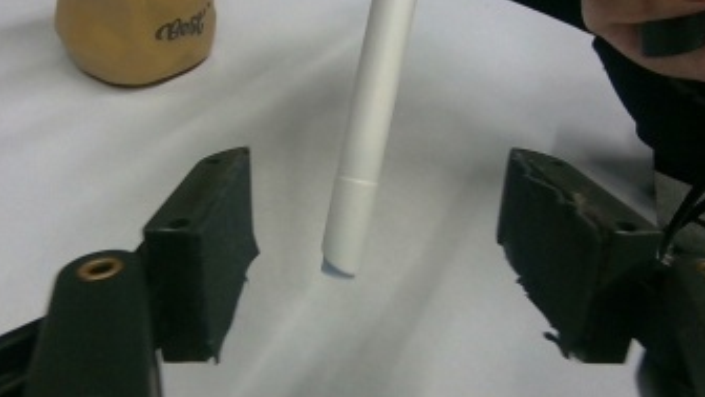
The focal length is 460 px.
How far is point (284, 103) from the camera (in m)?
0.269
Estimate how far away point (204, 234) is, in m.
0.071
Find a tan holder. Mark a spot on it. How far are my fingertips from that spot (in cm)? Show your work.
Where the fingertips would meet: at (374, 196), depth: about 11.4 cm
Tan holder: at (137, 1), depth: about 21.6 cm
Ahead = object depth - fingertip depth = 21.6 - 11.4 = 10.2 cm
Right of the fingertips: about -10.4 cm
Down from the fingertips: about -8.6 cm
Straight-line distance = sqrt(ahead^2 + right^2 + down^2) = sqrt(10.2^2 + (-10.4)^2 + (-8.6)^2) = 16.9 cm
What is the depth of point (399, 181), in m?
0.242
